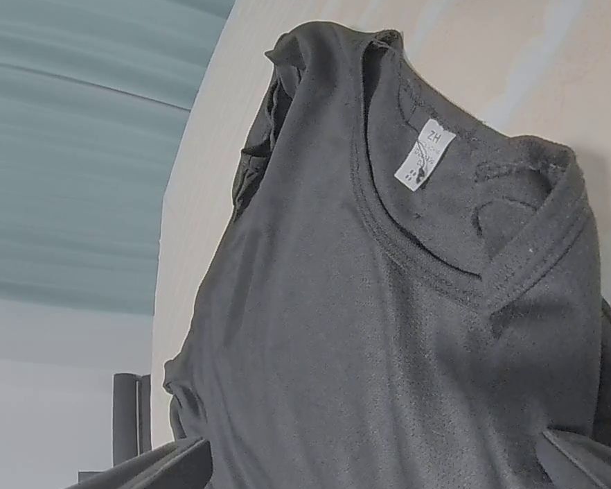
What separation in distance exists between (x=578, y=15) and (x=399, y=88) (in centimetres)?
9.3

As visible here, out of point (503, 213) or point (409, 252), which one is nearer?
point (503, 213)

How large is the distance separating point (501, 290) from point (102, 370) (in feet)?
8.832

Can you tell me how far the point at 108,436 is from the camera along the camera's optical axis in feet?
6.587

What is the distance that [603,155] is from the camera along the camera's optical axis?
85 millimetres

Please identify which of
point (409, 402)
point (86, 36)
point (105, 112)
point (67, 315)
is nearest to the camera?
point (409, 402)

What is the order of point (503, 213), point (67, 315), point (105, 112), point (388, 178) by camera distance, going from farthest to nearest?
point (67, 315)
point (105, 112)
point (388, 178)
point (503, 213)

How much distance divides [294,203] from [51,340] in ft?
8.550

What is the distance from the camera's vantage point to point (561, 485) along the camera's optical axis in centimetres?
6.2

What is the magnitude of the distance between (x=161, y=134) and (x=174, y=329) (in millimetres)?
1213

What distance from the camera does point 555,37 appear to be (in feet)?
0.336

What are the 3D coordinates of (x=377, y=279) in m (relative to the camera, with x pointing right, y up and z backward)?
(0.034, -0.016, -0.167)

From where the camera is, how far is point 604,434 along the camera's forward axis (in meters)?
0.068

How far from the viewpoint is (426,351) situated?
134 millimetres

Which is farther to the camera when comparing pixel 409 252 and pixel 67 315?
pixel 67 315

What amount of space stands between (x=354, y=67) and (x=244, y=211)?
0.666 feet

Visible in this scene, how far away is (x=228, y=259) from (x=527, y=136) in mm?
332

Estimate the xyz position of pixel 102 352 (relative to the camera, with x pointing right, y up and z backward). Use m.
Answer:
(-1.413, -0.712, -2.288)

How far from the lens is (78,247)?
201.7 cm

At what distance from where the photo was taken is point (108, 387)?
7.158 feet

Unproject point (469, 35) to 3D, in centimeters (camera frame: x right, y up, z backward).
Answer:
(7.2, 9.8, -14.2)

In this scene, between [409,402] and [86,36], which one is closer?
[409,402]

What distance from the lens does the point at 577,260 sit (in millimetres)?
81
